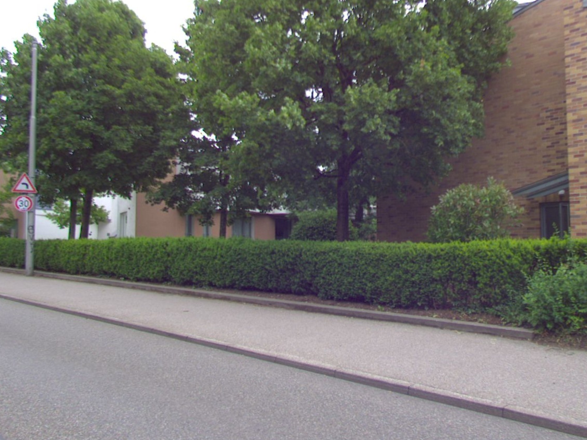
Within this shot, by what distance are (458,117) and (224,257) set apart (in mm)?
6368

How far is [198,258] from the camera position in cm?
1361

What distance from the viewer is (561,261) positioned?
27.4 ft

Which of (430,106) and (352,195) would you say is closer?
(430,106)

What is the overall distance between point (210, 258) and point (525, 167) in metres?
9.29

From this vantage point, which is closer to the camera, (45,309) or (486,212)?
(486,212)

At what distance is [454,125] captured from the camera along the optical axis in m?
11.1

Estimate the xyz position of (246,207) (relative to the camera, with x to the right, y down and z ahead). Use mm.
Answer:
(-2351, -618, 26758)

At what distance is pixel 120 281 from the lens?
654 inches

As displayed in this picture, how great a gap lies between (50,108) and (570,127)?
1880 cm

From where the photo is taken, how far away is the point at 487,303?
860 cm

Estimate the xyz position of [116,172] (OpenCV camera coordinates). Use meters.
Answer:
(-7.04, -1.84, 21.30)

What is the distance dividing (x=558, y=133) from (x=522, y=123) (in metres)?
1.07

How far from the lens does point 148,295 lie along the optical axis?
46.3 feet

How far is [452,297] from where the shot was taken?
8760 mm

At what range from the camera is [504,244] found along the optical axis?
8.21 m

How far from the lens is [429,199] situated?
17.0m

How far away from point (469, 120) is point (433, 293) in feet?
15.8

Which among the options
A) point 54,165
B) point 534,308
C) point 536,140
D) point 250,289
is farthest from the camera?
point 54,165

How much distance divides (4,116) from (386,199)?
16.5m

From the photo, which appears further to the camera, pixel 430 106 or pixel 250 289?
pixel 250 289

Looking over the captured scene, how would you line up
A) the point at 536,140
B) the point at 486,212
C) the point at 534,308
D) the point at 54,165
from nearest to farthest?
the point at 534,308 → the point at 486,212 → the point at 536,140 → the point at 54,165

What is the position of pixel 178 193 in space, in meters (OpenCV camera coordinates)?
(-4.77, -1.08, 22.06)
